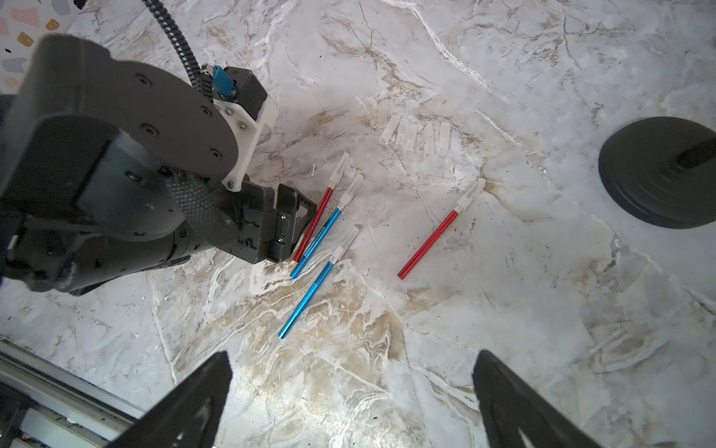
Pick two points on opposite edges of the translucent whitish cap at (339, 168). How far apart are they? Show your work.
Physical size ≈ 5.0 cm
Edge pixels: (330, 188), (348, 153)
Size in pixels = √((348 - 330)² + (188 - 153)²) = 39 px
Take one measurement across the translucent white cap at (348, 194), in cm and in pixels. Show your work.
Physical size ≈ 4.8 cm
Edge pixels: (339, 208), (362, 176)
Size in pixels = √((362 - 339)² + (208 - 176)²) = 39 px
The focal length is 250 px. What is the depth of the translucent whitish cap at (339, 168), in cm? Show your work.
Distance from the camera = focal length × physical size / size in pixels = 250 × 5.0 / 39 = 32.1 cm
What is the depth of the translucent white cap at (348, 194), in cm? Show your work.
Distance from the camera = focal length × physical size / size in pixels = 250 × 4.8 / 39 = 30.8 cm
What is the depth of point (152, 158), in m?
0.097
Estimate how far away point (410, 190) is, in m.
0.306
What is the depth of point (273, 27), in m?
0.423
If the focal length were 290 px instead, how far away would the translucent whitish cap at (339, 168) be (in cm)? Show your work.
Distance from the camera = focal length × physical size / size in pixels = 290 × 5.0 / 39 = 37.2 cm
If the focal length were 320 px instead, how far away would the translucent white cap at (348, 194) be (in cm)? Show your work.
Distance from the camera = focal length × physical size / size in pixels = 320 × 4.8 / 39 = 39.4 cm
